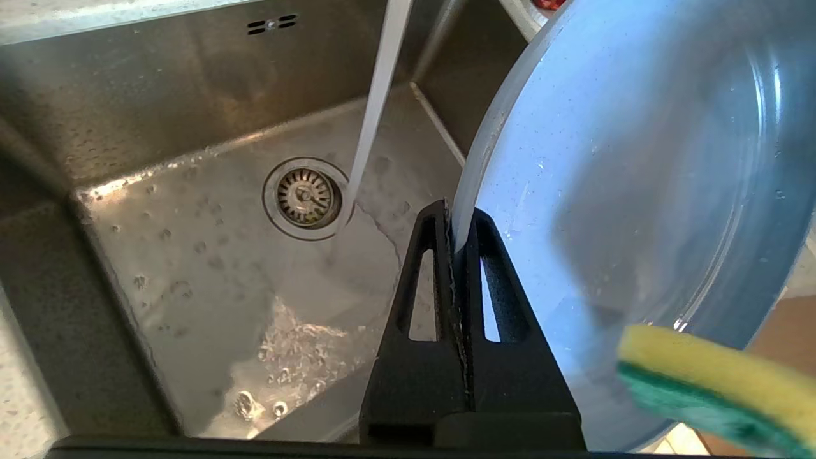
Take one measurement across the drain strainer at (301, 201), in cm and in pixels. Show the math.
True size: about 11.5 cm
Endpoints: (292, 236), (313, 158)
Apparent size = sqrt((313 - 292)^2 + (236 - 158)^2) = 81 px
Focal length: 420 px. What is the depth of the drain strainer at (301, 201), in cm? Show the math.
Distance from the camera = focal length * true size / apparent size = 420 * 11.5 / 81 = 59.6 cm
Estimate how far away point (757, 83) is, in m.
0.180
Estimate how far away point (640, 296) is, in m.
0.205
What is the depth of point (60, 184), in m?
0.425
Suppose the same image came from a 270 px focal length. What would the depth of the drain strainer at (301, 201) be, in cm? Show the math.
Distance from the camera = focal length * true size / apparent size = 270 * 11.5 / 81 = 38.3 cm
